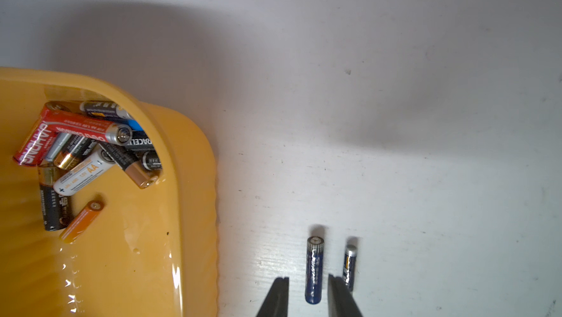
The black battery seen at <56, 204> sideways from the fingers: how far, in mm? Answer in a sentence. The lateral move that lines the hand up with the black battery seen at <56, 204> is 198 millimetres left.
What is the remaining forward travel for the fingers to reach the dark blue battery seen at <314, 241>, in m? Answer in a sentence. The along-axis distance from the fingertips to the dark blue battery seen at <314, 241> works out to 0.059 metres.
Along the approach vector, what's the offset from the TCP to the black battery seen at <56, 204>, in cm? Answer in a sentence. Projected onto the approach axis, the distance from the fingertips to the black battery seen at <56, 204> comes to 7.4 centimetres.
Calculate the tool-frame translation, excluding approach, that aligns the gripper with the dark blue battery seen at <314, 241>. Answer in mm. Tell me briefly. Move the gripper 7 millimetres right and 32 millimetres down.
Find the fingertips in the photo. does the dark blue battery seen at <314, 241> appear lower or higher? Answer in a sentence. In the photo, the dark blue battery seen at <314, 241> appears higher than the fingertips.
